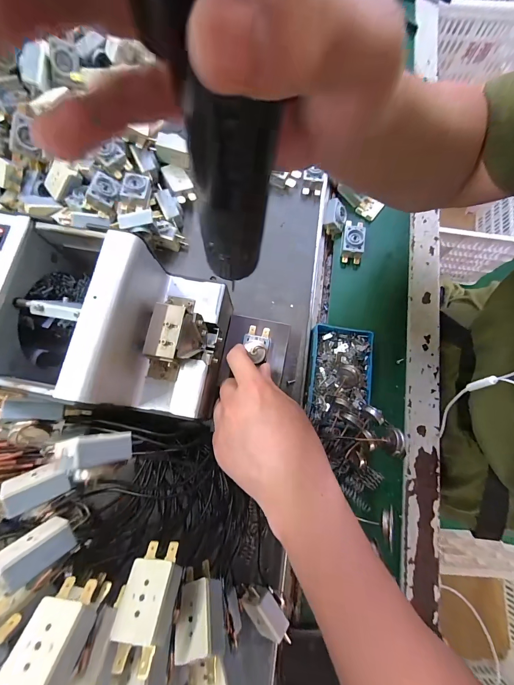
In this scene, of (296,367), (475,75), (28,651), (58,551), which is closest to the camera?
(28,651)

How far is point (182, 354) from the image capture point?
0.820 feet

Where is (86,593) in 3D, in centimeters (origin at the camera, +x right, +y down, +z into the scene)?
(-9.6, 14.1, 17.1)

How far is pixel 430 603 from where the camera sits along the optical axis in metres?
0.312

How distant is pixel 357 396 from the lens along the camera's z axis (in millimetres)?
348

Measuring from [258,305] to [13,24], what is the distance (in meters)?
0.299

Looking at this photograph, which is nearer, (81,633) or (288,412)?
(81,633)

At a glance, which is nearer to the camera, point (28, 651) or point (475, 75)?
point (28, 651)

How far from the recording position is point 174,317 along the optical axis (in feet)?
0.819

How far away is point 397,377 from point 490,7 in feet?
3.251

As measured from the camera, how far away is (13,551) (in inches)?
7.26

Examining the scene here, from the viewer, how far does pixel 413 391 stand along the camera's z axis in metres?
0.366

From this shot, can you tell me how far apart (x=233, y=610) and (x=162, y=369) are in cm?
22.0

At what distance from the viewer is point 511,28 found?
77.3cm

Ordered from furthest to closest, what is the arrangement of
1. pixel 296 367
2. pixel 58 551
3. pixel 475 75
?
pixel 475 75
pixel 296 367
pixel 58 551

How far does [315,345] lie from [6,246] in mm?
295

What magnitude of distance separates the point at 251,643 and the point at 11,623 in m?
0.216

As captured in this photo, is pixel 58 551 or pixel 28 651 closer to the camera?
pixel 28 651

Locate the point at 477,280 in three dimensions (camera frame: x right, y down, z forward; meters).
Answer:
(0.804, -0.225, 1.114)

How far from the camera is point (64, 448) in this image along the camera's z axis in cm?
18.9

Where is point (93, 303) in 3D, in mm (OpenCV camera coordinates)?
(-113, -27, 211)

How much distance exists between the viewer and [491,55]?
0.826 metres

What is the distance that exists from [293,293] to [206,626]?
11.91 inches
